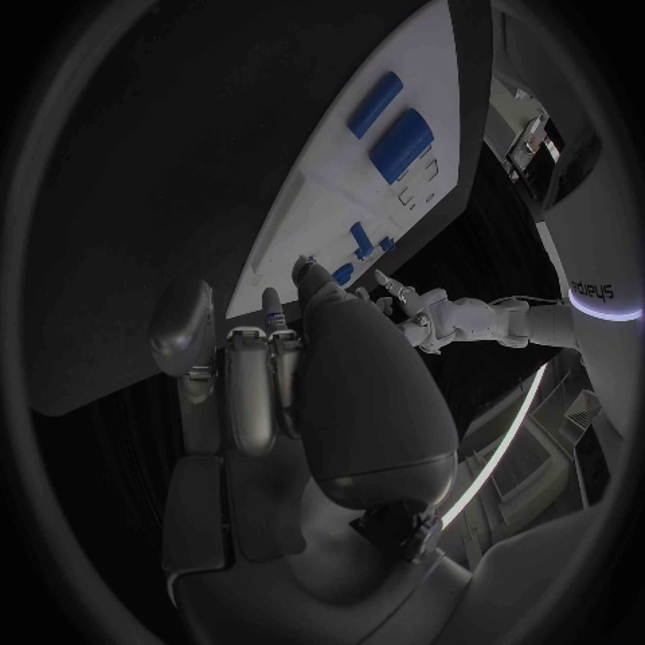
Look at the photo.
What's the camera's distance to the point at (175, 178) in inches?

3.1in.

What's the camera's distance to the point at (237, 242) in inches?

6.3in.

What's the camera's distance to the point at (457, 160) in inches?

8.6in.

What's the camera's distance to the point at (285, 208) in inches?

5.6in.

